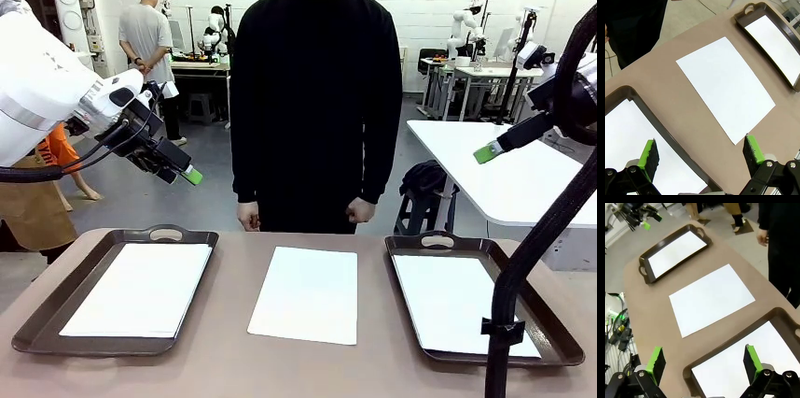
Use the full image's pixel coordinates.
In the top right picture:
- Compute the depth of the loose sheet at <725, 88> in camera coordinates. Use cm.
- 46.4 cm
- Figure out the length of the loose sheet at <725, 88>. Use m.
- 0.295 m
